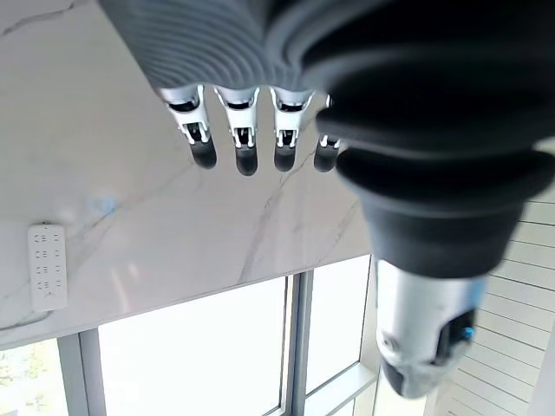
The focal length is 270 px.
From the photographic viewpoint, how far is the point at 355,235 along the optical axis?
1.407 metres

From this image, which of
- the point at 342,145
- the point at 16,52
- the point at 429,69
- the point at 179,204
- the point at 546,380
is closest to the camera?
the point at 429,69

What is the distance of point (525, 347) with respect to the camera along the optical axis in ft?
5.342

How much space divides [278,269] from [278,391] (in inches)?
46.98

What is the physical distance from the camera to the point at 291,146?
9.33 inches

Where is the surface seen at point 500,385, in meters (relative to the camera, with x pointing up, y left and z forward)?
(-1.077, -1.461, 1.734)

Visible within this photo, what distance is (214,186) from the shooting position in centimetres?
85.7

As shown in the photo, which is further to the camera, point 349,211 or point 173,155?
point 349,211

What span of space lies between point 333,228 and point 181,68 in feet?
4.099

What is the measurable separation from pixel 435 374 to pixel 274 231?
93.1 cm

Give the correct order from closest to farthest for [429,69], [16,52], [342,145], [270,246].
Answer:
[429,69], [342,145], [16,52], [270,246]

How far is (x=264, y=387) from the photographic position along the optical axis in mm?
1720

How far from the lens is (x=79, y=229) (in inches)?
25.98

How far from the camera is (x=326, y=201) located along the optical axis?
121.2 cm

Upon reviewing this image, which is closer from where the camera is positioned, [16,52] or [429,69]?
[429,69]

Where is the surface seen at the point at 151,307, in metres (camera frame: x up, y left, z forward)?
(-0.252, 0.380, 0.798)

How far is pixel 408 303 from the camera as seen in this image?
0.078 meters

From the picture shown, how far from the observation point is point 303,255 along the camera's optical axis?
1.185 meters

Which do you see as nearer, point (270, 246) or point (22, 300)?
point (22, 300)

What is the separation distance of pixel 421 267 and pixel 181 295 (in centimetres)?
88.3

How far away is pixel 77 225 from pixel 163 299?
30.9cm

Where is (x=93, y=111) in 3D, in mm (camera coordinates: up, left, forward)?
(265, 444, 645)

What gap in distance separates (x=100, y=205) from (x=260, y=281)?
0.588 metres
